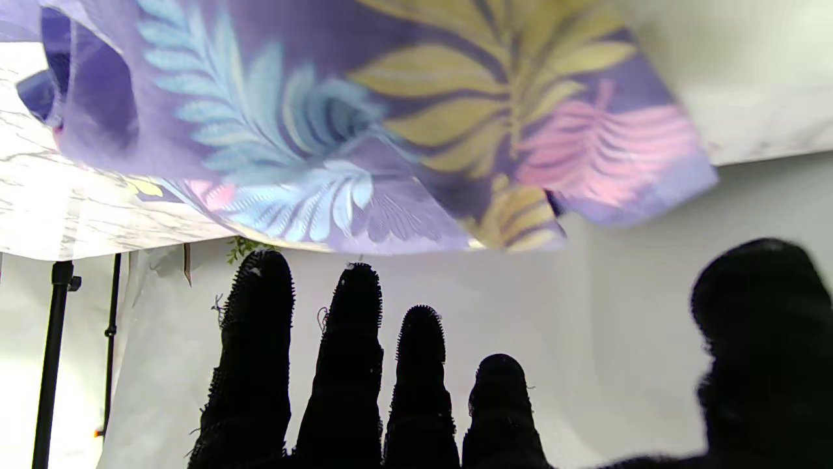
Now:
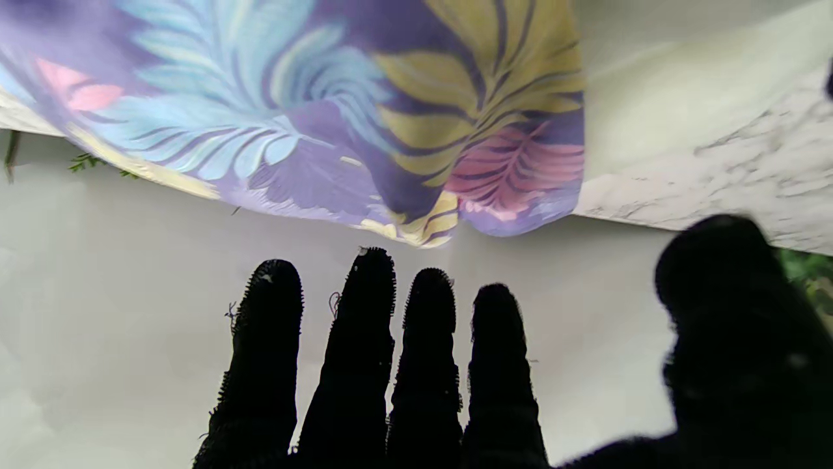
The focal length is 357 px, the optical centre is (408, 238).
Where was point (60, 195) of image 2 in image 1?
[225, 286]
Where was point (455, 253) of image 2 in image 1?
[589, 252]
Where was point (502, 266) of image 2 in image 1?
[652, 247]
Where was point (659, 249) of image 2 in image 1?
out of view
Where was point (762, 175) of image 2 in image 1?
out of view
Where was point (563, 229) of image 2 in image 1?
[717, 186]
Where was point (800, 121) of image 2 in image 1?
out of view
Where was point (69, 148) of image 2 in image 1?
[224, 246]
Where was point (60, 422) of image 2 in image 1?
out of view
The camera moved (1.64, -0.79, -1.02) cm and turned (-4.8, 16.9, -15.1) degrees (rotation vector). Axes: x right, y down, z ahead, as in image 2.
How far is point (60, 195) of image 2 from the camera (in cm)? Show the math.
Match in image 1: (225, 286)
Lens distortion: small
With the camera's turn undone = (225, 286) rotated by (4.8, -16.9, 15.1) degrees = (61, 187)
Disparity in y = 187 − 195 = -8 px, too small to triangulate
Depth ≈ 43.9 cm
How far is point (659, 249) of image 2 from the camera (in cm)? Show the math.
Match in image 1: out of view, so can't triangulate
Depth ≈ 56.2 cm
